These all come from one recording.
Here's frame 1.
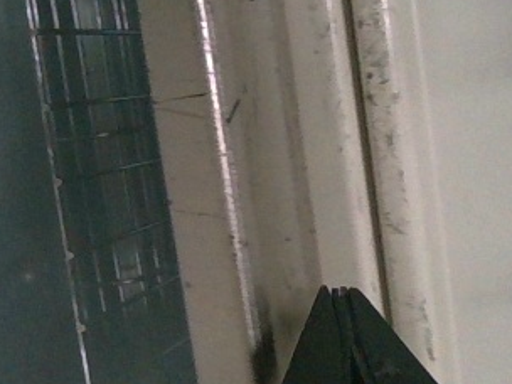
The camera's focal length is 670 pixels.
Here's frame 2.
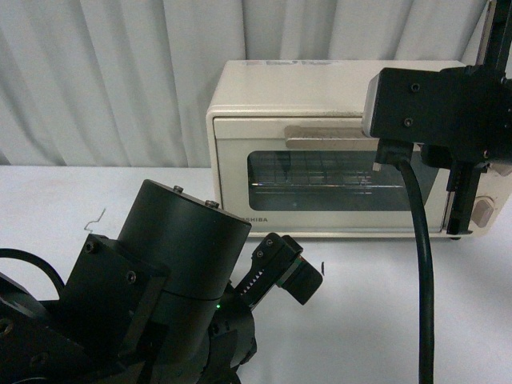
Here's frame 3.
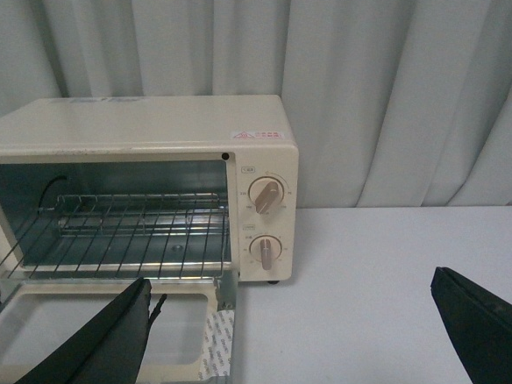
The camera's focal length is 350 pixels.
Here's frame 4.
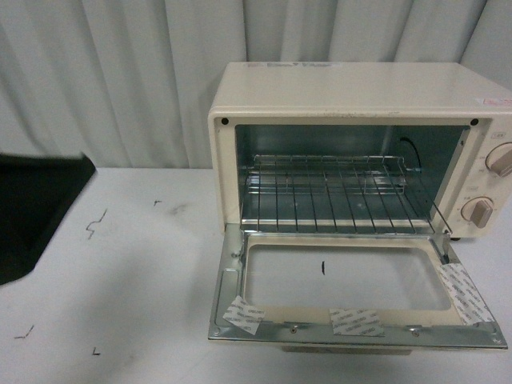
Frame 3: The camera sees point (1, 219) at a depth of 374 mm.
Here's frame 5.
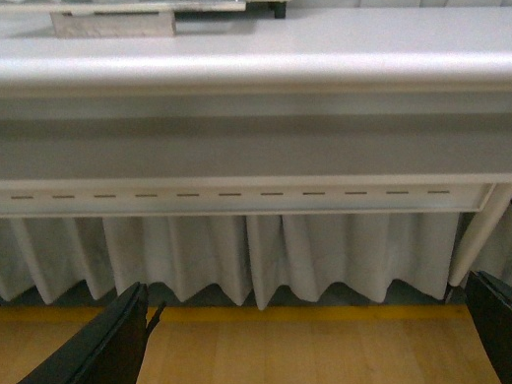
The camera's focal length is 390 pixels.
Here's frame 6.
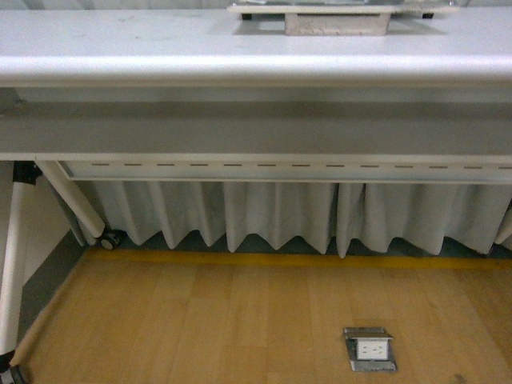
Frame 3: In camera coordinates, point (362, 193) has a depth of 600 mm.
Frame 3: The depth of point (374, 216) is 597 mm.
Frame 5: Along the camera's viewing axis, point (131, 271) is 959 mm out.
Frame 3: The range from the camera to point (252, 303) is 424 mm.
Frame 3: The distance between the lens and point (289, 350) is 369 mm.
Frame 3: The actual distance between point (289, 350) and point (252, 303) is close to 76 mm.
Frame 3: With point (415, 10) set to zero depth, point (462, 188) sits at 163 mm.
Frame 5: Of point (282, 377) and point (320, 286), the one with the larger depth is point (320, 286).
